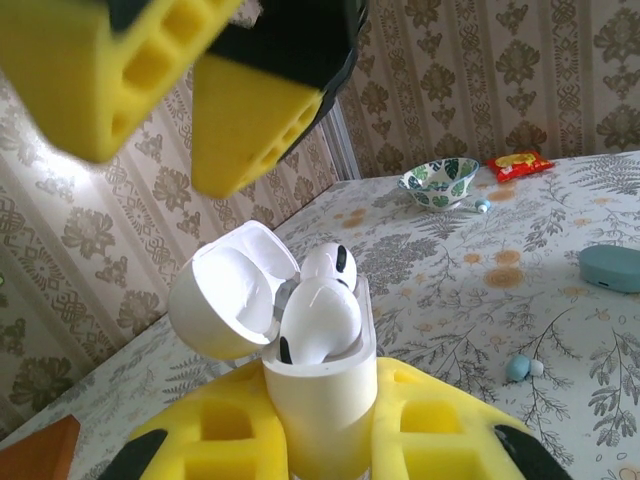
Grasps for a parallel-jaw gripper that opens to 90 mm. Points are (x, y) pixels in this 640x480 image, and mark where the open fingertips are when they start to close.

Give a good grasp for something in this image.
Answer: [[509, 357], [539, 388]]

